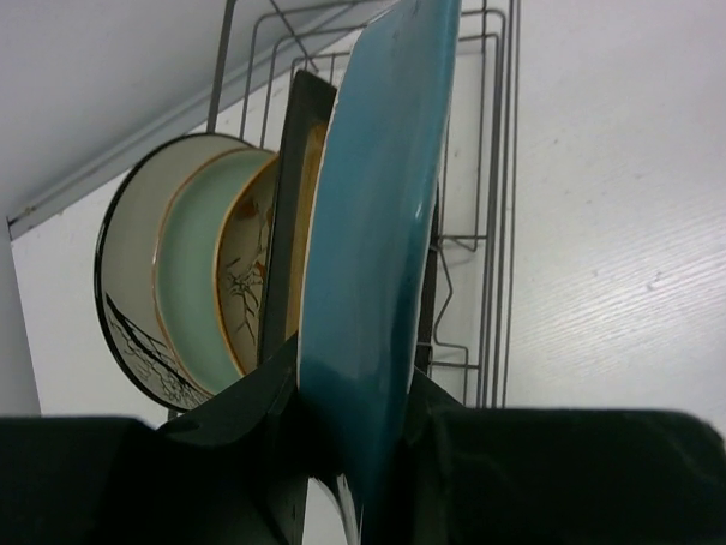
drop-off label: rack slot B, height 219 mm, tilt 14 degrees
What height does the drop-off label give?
219 mm
The grey dark-rimmed plate @ [127, 267] is how far from the camera? In metres, please.
0.281 meters
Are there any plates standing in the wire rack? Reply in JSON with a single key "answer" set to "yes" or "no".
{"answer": "yes"}
What's the depth of the square amber plate @ [299, 159] in this frame? In metres, please.
0.264 meters
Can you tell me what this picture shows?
A dark gripper is holding a blue plate over a wire dish rack that has several other plates standing in it on a pale surface.
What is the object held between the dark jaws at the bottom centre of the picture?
It is a blue plate seen nearly edge-on.
